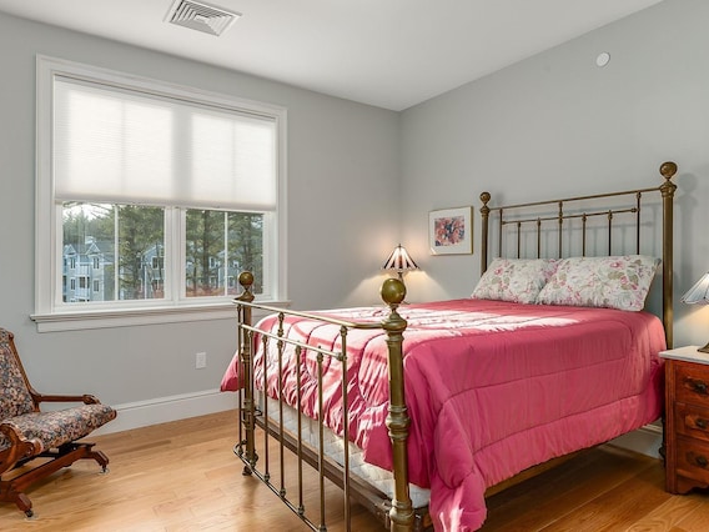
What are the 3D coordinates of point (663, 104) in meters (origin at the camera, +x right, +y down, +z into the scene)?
(1.82, -0.95, 2.68)

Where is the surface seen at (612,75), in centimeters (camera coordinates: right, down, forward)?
(166, -123, 294)

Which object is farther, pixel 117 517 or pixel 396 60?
pixel 396 60

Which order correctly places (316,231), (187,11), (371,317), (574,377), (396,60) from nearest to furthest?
(574,377) < (371,317) < (187,11) < (396,60) < (316,231)

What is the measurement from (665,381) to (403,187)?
2.97 meters

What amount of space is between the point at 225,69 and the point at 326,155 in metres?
1.07

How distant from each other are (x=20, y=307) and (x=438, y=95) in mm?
3608

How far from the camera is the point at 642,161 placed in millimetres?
2783

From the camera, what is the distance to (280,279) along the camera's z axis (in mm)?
3944

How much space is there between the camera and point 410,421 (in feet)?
4.80

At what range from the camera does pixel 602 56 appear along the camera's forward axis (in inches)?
118

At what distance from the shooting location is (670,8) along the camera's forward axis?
8.72ft

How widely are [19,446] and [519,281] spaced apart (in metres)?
2.90

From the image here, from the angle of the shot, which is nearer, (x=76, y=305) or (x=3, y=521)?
(x=3, y=521)

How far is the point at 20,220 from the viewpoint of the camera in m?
2.95

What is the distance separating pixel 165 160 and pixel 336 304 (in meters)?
1.85

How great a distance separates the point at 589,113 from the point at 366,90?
1881 millimetres

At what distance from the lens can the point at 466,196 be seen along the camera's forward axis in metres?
4.00

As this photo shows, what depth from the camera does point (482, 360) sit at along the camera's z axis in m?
1.66

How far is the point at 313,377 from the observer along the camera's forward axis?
6.47 feet

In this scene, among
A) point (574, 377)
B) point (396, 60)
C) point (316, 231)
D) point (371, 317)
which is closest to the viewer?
point (574, 377)

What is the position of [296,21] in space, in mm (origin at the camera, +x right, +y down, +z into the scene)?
(-365, -1541, 2954)
